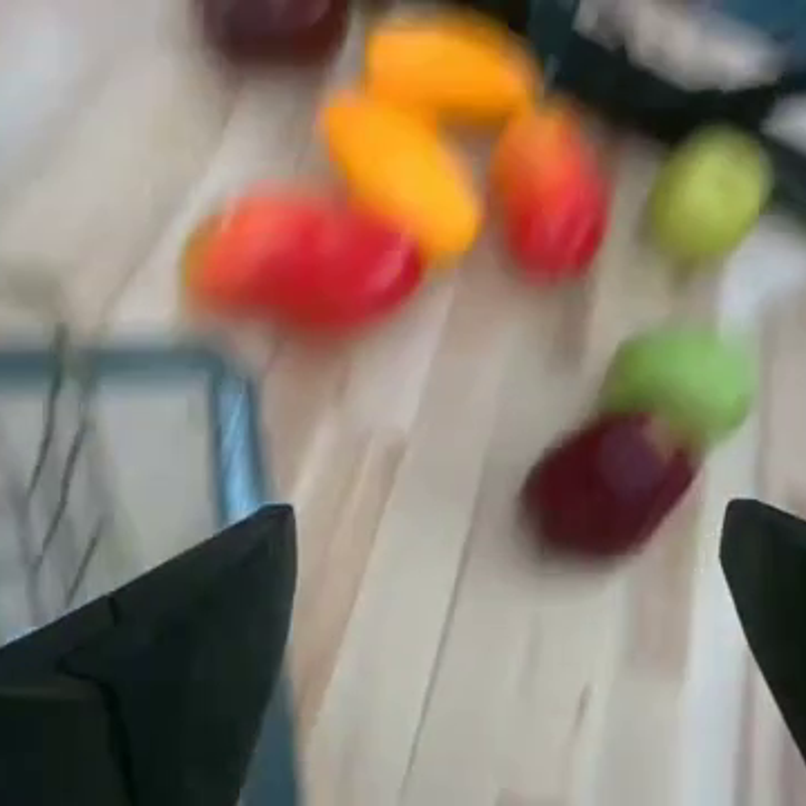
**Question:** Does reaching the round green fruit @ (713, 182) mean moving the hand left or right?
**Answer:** right

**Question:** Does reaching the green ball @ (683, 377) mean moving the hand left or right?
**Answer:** right

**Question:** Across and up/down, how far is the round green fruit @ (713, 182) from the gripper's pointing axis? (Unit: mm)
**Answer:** right 156; up 35

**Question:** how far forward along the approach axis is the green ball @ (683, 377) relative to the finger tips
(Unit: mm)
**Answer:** 268

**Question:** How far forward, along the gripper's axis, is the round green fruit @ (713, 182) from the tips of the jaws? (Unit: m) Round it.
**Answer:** 0.38

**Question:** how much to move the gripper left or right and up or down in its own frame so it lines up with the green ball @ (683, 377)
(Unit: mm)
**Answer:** right 115; down 59

